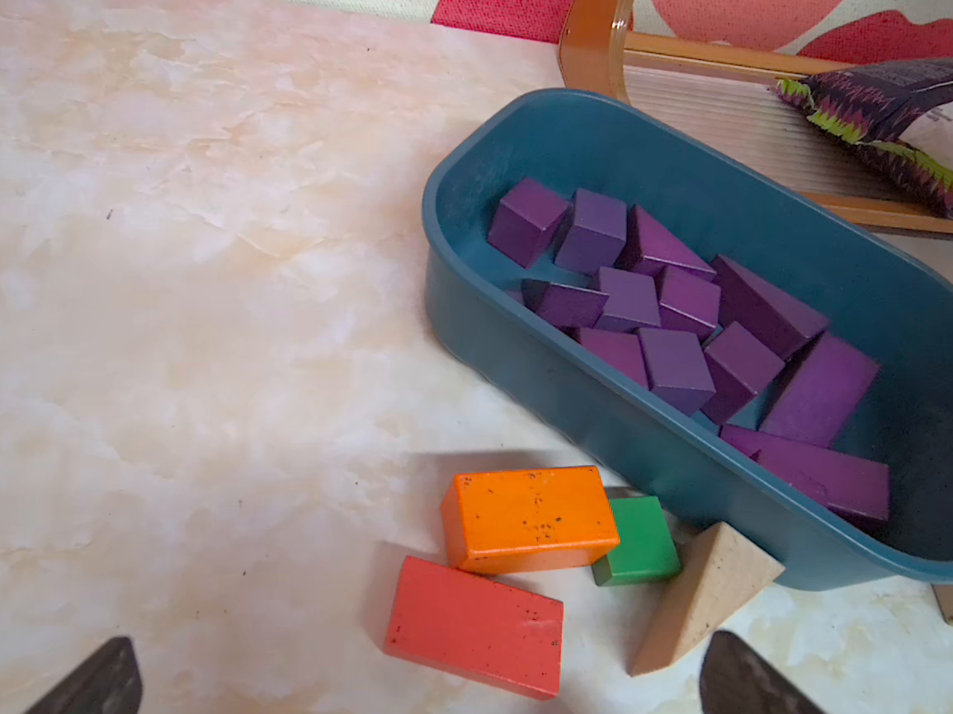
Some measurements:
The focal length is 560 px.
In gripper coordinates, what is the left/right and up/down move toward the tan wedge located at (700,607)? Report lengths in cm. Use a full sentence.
To center the tan wedge located at (700,607) on the tool axis, the gripper moves 10.0 centimetres to the right and 7.6 centimetres down.
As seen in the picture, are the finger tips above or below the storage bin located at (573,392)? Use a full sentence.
In the picture, the finger tips are below the storage bin located at (573,392).
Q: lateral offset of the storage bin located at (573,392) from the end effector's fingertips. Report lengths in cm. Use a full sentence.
Centering the tool tip on the storage bin located at (573,392) calls for a sideways translation of 6.3 centimetres to the right.
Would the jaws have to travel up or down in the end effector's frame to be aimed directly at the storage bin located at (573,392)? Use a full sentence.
In gripper coordinates, the vertical direction toward the storage bin located at (573,392) is down.
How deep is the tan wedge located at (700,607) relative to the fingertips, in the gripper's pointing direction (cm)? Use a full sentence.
Counting only the direction the gripper points, the tan wedge located at (700,607) is ahead of the jaw tips by 7.2 centimetres.
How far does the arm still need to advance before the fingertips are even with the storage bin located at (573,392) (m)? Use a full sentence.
Moving straight along its axis, the tool tip reaches the level of the storage bin located at (573,392) after 0.124 metres.
